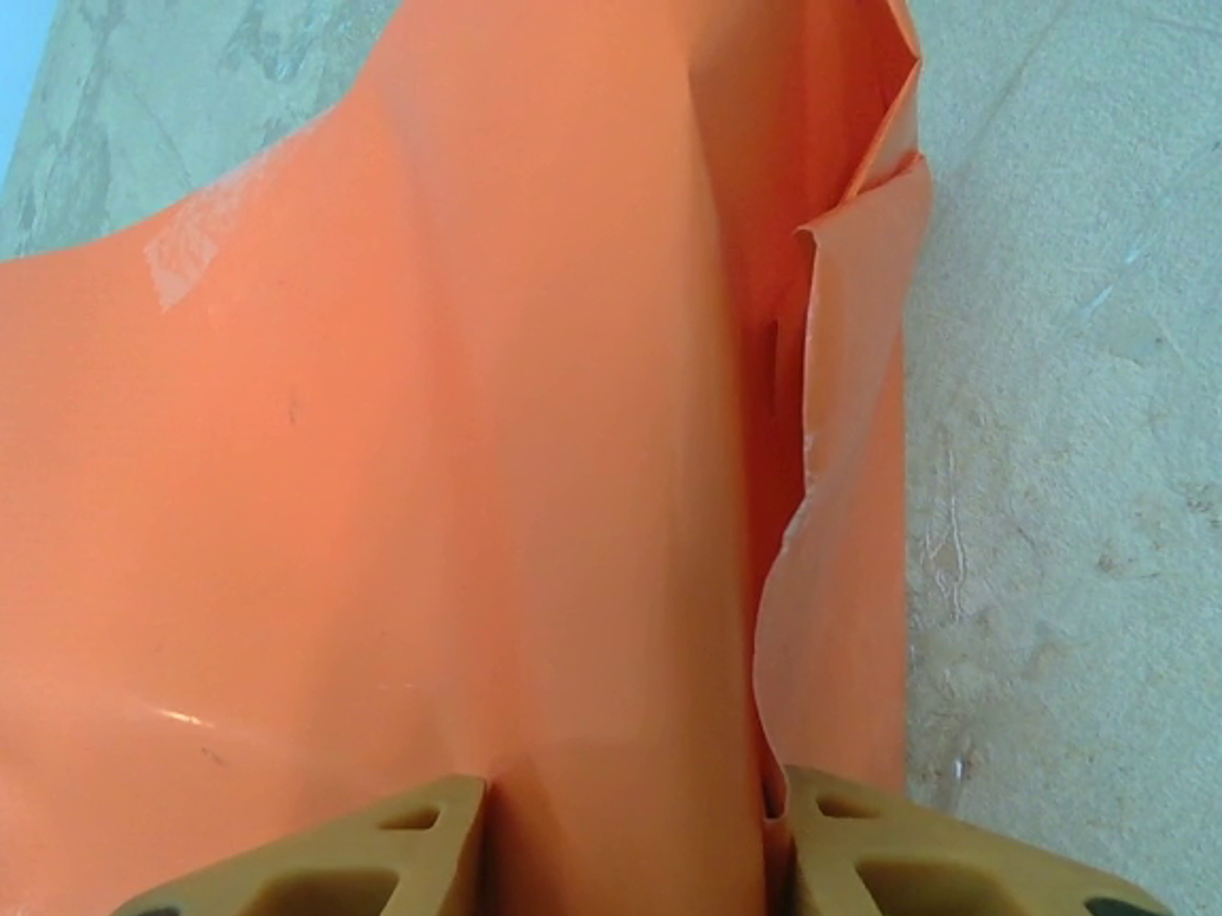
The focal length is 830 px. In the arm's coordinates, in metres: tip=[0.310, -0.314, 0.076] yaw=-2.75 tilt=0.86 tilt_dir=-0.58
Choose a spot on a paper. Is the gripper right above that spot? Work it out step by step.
Paper: pixel (375, 470)
Where the gripper would land: (625, 806)
Gap right in the image ≈ -0.032 m
Gap up in the image ≈ 0.041 m
Image right, in the arm's axes = (cos(yaw), sin(yaw)) = (cos(-2.75), sin(-2.75)) = (-0.924, -0.382)
Image up, in the arm's axes = (-sin(yaw), cos(yaw)) = (0.382, -0.924)
Move = gap right × image right + gap up × image up = -0.032 × (-0.924, -0.382) + 0.041 × (0.382, -0.924) = (0.045, -0.026) m
Target = tip + move = (0.310, -0.314) + (0.045, -0.026) = (0.355, -0.340) m
Length of the move = √(0.045² + (-0.026)²) = 0.052 m
Lined up (within 0.02 m)? 0.052 ≥ 0.02, so no
